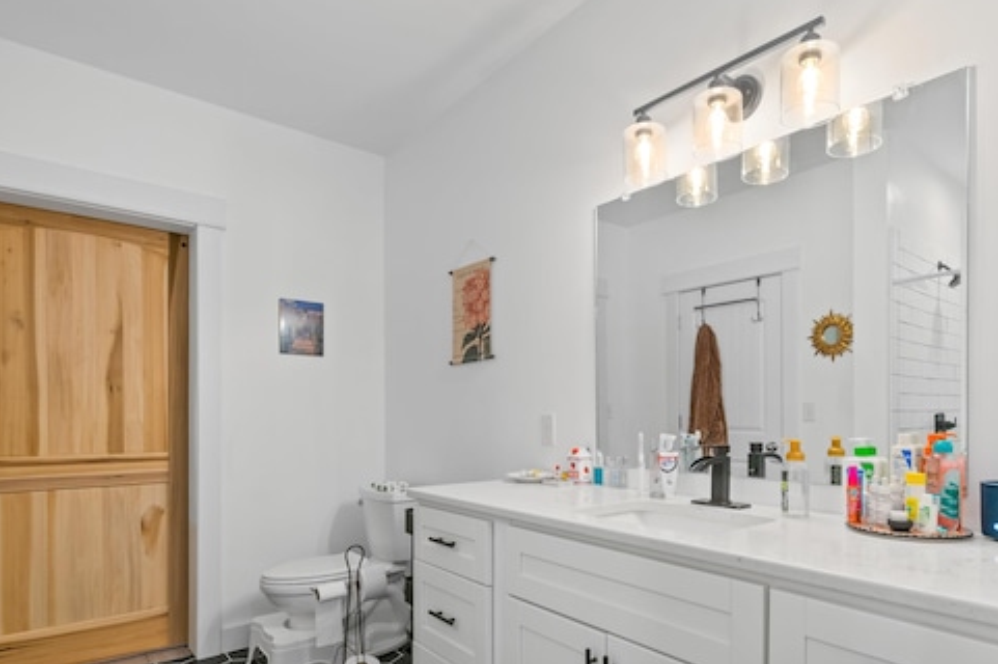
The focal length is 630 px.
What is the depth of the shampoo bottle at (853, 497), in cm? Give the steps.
Opposite edges: (854, 462), (854, 525)
Real size ≈ 14.6 cm
Apparent size = 525 - 462 = 63 px
Depth = focal length × real size / apparent size = 630 × 14.6 / 63 = 146.0 cm
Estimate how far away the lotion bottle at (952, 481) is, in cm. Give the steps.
Opposite edges: (949, 439), (949, 533)
Real size ≈ 20.1 cm
Apparent size = 533 - 439 = 94 px
Depth = focal length × real size / apparent size = 630 × 20.1 / 94 = 134.7 cm
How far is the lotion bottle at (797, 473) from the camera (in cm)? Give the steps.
Opposite edges: (795, 438), (795, 515)
Real size ≈ 20.4 cm
Apparent size = 515 - 438 = 77 px
Depth = focal length × real size / apparent size = 630 × 20.4 / 77 = 166.9 cm
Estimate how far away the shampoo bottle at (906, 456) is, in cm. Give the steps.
Opposite edges: (905, 430), (902, 482)
Real size ≈ 11.6 cm
Apparent size = √((905 - 902)² + (482 - 430)²) = 52 px
Depth = focal length × real size / apparent size = 630 × 11.6 / 52 = 140.5 cm
